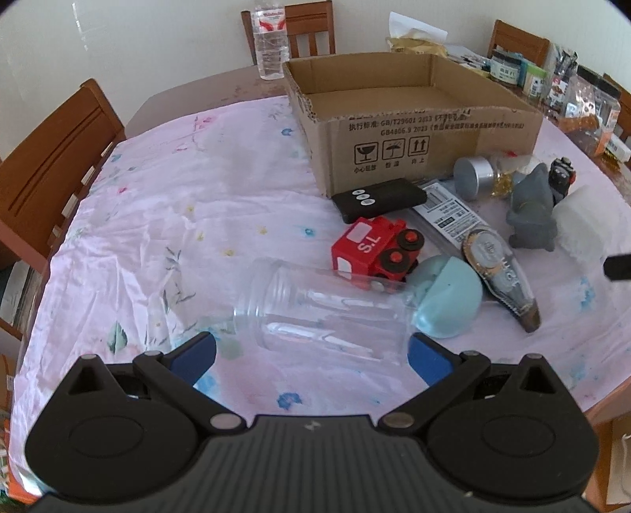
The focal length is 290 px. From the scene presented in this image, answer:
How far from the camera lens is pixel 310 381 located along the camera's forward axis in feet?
0.533

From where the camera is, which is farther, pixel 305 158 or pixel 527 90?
pixel 527 90

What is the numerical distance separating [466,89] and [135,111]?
1.424m

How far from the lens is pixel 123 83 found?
964 millimetres

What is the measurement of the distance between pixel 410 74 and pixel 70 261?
21.16 inches

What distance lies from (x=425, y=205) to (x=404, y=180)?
0.031 m

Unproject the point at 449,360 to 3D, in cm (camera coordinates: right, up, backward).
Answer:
(5.1, -3.5, -9.7)

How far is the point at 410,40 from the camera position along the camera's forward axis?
0.475 meters

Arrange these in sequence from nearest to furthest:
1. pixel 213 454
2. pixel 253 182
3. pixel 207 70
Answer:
pixel 213 454, pixel 253 182, pixel 207 70

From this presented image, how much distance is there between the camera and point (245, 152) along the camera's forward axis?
0.312 metres

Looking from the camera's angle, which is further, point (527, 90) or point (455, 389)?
point (527, 90)

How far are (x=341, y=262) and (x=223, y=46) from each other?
130.9cm

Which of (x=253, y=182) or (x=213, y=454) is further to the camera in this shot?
(x=253, y=182)

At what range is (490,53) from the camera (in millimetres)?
1029

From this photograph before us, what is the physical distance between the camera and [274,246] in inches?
8.91

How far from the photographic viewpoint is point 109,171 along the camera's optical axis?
1.123 feet

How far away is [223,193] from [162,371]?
21.8cm

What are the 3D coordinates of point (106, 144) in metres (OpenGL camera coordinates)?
(-0.422, 0.248, -0.456)

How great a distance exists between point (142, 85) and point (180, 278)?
1356 millimetres

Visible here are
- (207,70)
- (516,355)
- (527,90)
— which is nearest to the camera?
(516,355)

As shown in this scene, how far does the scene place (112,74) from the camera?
909 mm

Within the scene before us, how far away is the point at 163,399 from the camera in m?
0.069

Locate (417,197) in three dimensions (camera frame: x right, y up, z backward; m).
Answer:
(0.079, 0.051, -0.208)
